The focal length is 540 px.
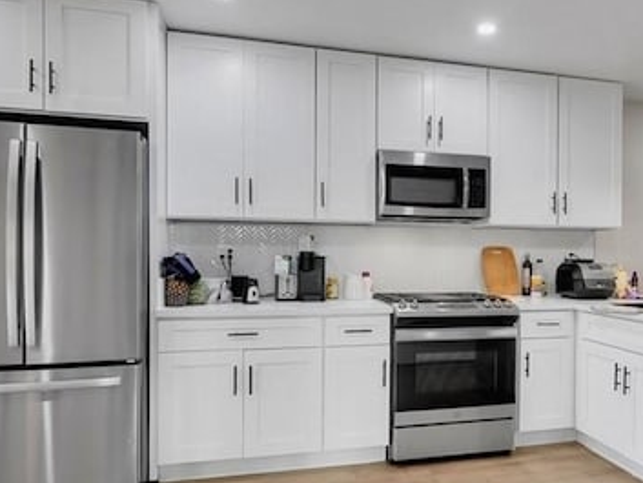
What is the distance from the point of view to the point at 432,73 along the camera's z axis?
142 inches

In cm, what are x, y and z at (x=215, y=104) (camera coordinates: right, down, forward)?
(-59, -80, 339)

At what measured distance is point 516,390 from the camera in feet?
10.5

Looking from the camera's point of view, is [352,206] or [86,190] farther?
[352,206]

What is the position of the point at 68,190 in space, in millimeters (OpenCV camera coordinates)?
(-1147, -230, 2788)

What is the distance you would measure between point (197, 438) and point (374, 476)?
98 cm

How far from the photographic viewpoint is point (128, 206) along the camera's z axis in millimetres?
2829

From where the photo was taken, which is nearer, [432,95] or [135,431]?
[135,431]

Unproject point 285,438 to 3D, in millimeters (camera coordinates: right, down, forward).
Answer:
(-186, 1103, 3072)

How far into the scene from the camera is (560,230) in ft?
13.3

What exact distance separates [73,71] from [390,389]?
2.36 m

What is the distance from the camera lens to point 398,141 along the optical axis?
3564 millimetres

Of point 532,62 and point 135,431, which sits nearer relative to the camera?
point 135,431

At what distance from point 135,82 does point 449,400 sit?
8.04ft

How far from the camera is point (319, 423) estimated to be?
3.10 meters

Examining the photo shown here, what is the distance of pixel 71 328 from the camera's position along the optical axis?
9.06 feet

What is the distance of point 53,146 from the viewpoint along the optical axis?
109 inches

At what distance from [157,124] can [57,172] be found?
63 cm

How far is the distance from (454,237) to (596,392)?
1.45 m

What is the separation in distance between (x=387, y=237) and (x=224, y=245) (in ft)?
3.58

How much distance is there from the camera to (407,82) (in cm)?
358
